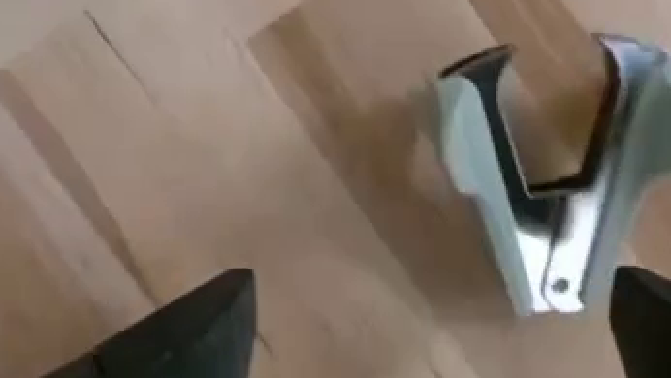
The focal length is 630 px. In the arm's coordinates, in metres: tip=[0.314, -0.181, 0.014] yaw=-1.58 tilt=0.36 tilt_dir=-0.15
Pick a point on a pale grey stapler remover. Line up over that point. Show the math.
Pale grey stapler remover: at (567, 194)
Spot straight below the gripper: (427, 272)
Error right in the image ≈ 0.026 m
Error up in the image ≈ 0.017 m
Image right, in the arm's axes = (cos(yaw), sin(yaw)) = (cos(-1.58), sin(-1.58)) = (-0.009, -1.000)
Image up, in the arm's axes = (-sin(yaw), cos(yaw)) = (1.000, -0.009)
Move = error right · image right + error up · image up = 0.026 · (-0.009, -1.000) + 0.017 · (1.000, -0.009) = (0.017, -0.026) m
Target = tip + move = (0.314, -0.181) + (0.017, -0.026) = (0.331, -0.207) m
Distance to move = √(0.017² + (-0.026)²) = 0.031 m
Lined up to begin with (within 0.02 m)? 0.031 ≥ 0.02, so no
